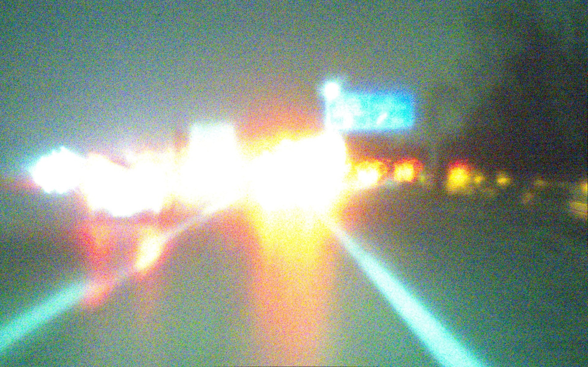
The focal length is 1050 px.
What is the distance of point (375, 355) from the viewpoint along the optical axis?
28.2ft

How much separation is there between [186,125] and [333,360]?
5044 cm

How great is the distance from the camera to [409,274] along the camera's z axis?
14772mm

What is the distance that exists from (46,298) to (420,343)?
184 inches

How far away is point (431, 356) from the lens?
8.51 m

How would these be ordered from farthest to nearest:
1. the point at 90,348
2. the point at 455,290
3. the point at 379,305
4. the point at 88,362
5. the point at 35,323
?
1. the point at 455,290
2. the point at 379,305
3. the point at 35,323
4. the point at 90,348
5. the point at 88,362

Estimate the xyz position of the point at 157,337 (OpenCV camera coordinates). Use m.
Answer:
(-1.20, 1.39, 9.32)

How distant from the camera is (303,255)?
17.5m

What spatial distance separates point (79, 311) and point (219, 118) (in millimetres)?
47599

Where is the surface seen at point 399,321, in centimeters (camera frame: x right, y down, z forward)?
(106, 139, 1034)

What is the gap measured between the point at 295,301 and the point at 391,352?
3129mm

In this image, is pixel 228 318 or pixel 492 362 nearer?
pixel 492 362

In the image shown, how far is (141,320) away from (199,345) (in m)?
1.56

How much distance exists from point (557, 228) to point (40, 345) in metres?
17.6

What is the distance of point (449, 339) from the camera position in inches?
363

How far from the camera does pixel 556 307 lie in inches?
456

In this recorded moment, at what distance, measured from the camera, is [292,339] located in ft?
30.3

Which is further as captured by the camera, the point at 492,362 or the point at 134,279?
the point at 134,279

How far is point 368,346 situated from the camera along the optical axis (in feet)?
30.4

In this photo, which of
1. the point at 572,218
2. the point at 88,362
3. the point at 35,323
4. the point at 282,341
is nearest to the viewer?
the point at 88,362

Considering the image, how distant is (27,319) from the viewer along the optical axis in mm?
10220

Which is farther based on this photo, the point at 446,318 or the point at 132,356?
the point at 446,318

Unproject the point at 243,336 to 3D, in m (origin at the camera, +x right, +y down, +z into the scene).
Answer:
(-0.44, 1.41, 9.49)
